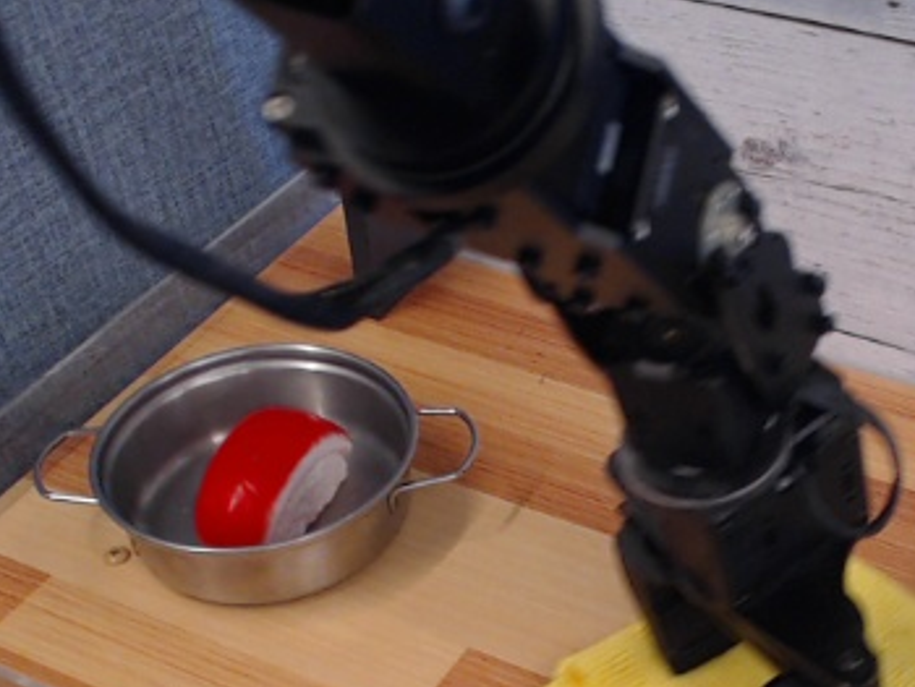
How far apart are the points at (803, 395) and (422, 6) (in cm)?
17.7
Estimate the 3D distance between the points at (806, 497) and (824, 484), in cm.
0.6
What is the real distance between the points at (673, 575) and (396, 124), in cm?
21.6
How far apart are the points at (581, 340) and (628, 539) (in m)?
0.096
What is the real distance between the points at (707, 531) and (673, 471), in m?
0.016
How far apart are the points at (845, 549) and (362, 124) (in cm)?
19.3
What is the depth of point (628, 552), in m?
0.428
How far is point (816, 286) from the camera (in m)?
0.349
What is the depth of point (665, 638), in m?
0.452
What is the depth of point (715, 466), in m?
0.352
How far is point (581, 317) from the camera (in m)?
0.340
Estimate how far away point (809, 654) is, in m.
0.378
